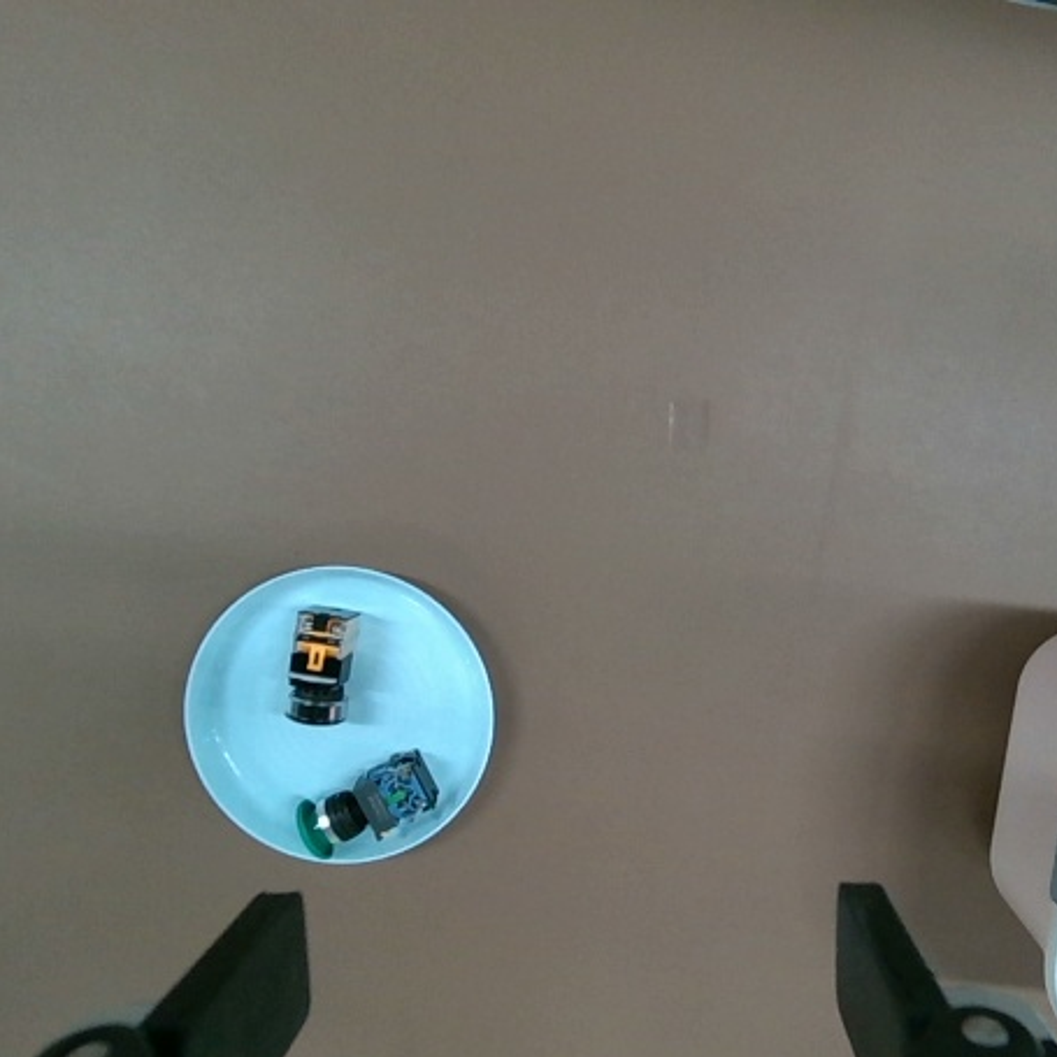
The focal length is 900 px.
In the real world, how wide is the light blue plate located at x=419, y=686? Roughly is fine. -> About 19 cm.
